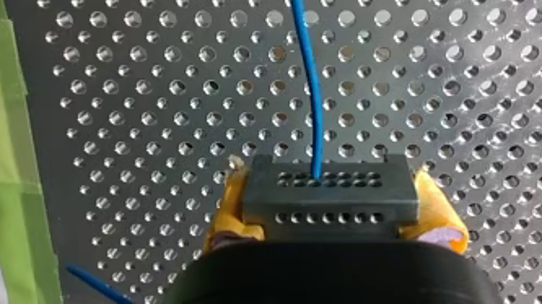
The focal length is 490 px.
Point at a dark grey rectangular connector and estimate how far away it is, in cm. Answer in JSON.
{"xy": [354, 205], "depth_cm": 11.6}
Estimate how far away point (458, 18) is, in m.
0.268
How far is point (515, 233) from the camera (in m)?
0.315
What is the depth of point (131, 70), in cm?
28.9
